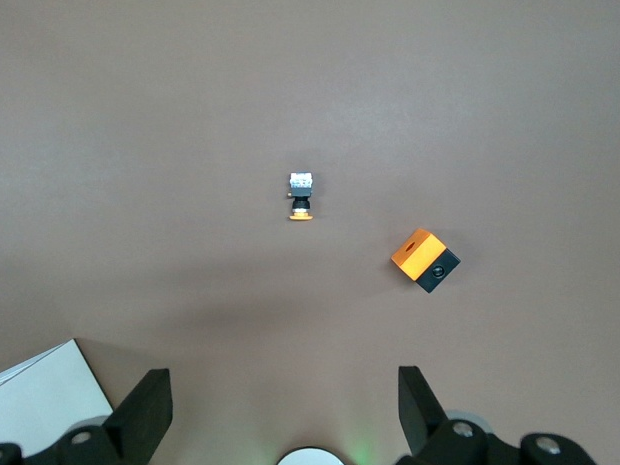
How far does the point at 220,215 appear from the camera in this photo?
0.660m

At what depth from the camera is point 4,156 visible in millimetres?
653

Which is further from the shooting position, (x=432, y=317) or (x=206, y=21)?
(x=432, y=317)

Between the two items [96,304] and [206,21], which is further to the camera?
[96,304]

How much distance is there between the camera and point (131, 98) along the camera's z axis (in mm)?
636

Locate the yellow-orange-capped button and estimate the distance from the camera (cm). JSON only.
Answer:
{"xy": [302, 197], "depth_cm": 62.9}

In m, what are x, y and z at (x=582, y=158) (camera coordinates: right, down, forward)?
(0.452, -0.123, 0.635)

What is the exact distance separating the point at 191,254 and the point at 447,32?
55.7 centimetres

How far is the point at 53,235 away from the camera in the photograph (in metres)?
0.669

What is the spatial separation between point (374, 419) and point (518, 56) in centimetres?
66.9

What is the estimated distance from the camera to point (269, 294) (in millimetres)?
677

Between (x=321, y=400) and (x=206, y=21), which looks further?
(x=321, y=400)

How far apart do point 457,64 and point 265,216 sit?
0.398m

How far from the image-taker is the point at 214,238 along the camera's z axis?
2.183 ft

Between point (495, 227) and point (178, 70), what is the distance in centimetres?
58.8

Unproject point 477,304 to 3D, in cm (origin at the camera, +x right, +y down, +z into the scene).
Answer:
(29.3, 12.6, 67.3)

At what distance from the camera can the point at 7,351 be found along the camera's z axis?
2.291 ft

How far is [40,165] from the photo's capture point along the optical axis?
0.653m
